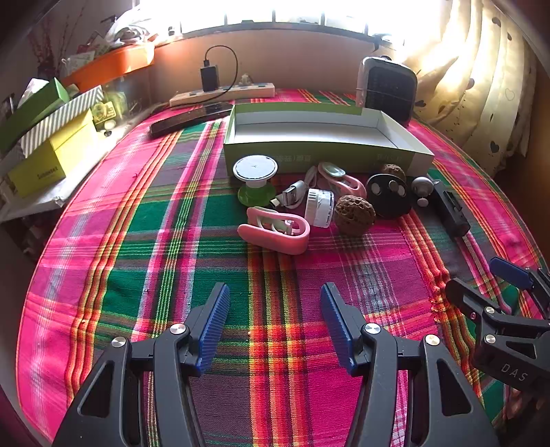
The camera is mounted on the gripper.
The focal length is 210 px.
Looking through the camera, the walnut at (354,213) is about 13.9cm away.
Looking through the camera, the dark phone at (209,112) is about 31.8cm away.
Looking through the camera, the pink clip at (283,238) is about 13.2cm away.
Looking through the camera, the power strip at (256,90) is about 40.6cm away.
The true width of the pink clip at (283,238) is 2.5cm.
